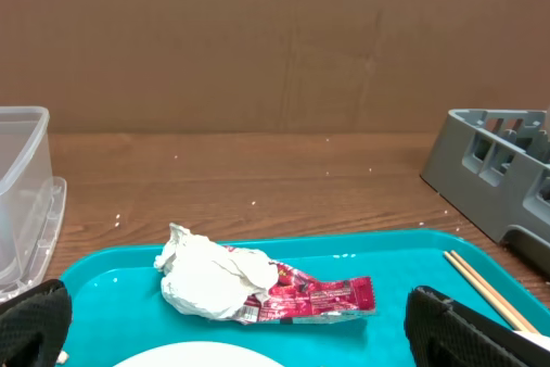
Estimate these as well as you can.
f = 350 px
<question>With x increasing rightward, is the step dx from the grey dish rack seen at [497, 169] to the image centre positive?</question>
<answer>no</answer>
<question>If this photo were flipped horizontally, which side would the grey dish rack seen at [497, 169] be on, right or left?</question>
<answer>left</answer>
